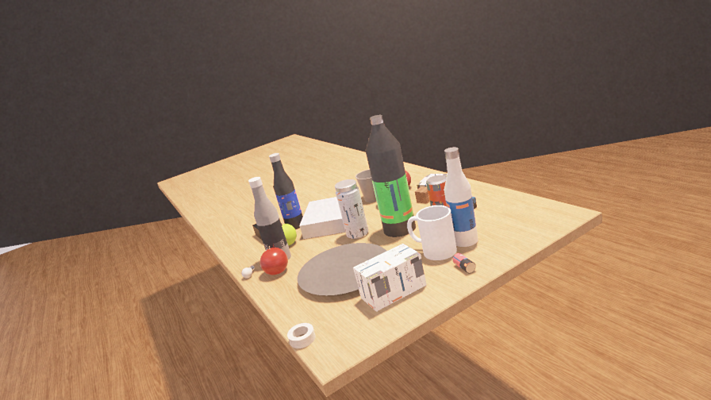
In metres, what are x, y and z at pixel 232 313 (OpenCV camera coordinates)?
(-0.683, 0.626, 2.599)

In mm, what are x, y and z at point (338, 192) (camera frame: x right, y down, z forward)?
(-44, -20, 1220)

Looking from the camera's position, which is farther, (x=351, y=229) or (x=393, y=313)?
(x=351, y=229)

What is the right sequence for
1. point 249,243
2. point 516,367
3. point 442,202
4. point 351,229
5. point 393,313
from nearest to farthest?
point 393,313
point 442,202
point 351,229
point 249,243
point 516,367

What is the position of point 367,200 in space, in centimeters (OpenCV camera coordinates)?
(3.9, 0.1, 147.1)

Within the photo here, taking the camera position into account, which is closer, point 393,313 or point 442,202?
point 393,313

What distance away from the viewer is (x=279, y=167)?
4.437 feet

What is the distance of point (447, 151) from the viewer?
1030mm

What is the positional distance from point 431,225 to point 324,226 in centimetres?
37.6

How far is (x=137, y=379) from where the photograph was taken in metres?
2.245

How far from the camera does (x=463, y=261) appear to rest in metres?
0.997

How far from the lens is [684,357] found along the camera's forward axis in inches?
65.42

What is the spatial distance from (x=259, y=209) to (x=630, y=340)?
4.970 feet

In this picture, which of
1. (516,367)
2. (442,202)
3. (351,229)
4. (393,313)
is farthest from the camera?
(516,367)

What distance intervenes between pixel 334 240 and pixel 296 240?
0.124 metres

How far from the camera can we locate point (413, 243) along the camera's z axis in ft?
3.837

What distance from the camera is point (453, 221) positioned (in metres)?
1.084

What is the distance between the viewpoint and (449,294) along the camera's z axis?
94.2cm

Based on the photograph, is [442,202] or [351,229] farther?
[351,229]

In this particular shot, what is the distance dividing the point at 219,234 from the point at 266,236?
37.5 cm

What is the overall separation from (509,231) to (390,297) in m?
0.359

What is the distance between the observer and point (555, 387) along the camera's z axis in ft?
5.471

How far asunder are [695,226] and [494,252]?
1926mm
